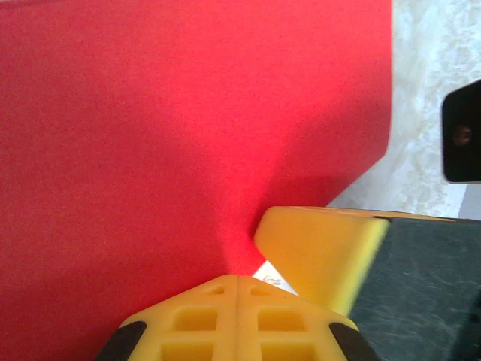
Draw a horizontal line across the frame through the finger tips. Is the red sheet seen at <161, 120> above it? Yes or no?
yes

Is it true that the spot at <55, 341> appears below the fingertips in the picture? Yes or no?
yes

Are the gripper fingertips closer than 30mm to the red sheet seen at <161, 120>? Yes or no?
no

